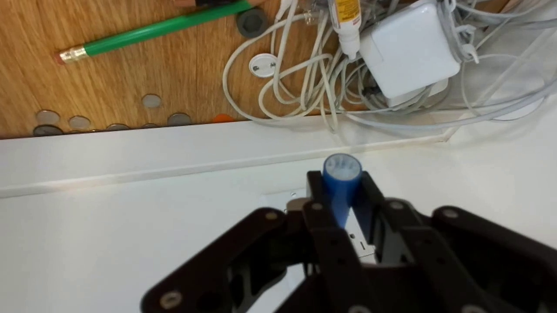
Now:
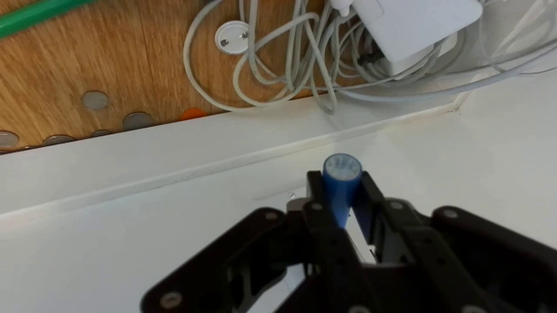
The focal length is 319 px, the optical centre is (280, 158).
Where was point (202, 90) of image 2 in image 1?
[232, 101]
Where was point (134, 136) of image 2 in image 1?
[174, 131]
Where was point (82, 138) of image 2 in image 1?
[135, 128]
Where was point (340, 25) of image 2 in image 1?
[348, 64]
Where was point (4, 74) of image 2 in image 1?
[93, 76]
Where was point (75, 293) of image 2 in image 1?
[123, 244]
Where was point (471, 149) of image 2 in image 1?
[452, 176]
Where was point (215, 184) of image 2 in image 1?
[233, 177]
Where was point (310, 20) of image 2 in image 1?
[325, 59]
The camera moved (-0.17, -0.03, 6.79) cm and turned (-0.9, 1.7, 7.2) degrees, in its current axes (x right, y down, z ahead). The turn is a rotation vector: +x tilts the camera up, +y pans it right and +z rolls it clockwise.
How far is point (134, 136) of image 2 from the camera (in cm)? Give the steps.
Same point in image 1: (174, 131)
Lens distortion: small
Without the rotation = (174, 131) rotated by (0.9, -1.7, -7.2) degrees = (160, 140)
Parallax in x = 160 - 134 = 26 px
Pixels from centre = 160 - 280 = -120 px
Depth = (focal length * move right - pixels from centre * move ahead) / parallax = (319 * (-0.17) - (-120) * 6.79) / 26 = (-54.23 - (-814.8)) / 26 = 760.57 / 26 = 29.3 cm
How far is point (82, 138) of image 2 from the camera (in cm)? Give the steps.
Same point in image 1: (135, 128)
Lens distortion: small
Without the rotation = (135, 128) rotated by (0.9, -1.7, -7.2) degrees = (120, 142)
Parallax in x = 120 - 82 = 38 px
Pixels from centre = 120 - 280 = -160 px
Depth = (focal length * move right - pixels from centre * move ahead) / parallax = (319 * (-0.17) - (-160) * 6.79) / 38 = (-54.23 - (-1086.4)) / 38 = 1032.17 / 38 = 27.2 cm
